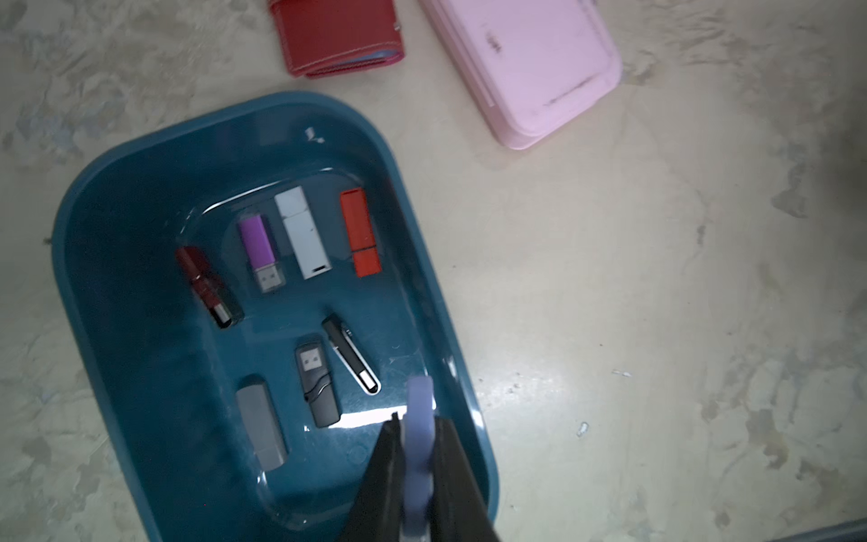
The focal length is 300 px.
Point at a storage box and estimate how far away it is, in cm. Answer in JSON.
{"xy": [117, 282], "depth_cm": 15.6}
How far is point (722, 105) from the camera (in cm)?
23.7
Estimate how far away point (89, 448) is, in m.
0.20
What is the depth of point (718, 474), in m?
0.24
